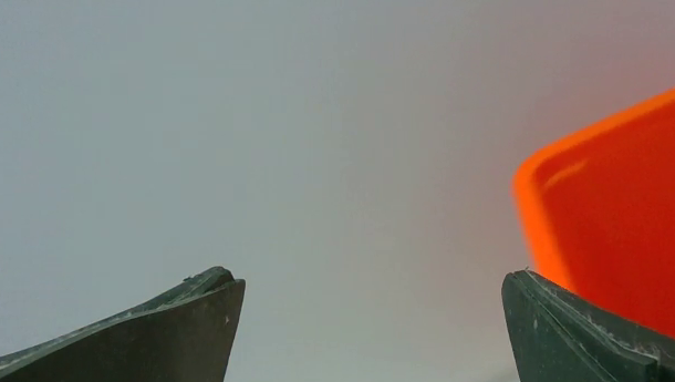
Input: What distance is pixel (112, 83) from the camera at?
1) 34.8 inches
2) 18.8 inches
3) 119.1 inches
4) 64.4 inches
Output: 2
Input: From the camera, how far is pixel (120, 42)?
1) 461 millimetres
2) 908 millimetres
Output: 1
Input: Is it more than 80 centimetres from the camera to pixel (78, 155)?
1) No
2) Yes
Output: 1
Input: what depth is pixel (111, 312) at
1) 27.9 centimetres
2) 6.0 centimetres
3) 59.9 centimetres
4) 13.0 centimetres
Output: 3
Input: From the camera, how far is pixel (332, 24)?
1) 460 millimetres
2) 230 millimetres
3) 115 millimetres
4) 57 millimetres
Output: 1
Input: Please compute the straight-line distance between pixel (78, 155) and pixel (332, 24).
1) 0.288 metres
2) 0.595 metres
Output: 1
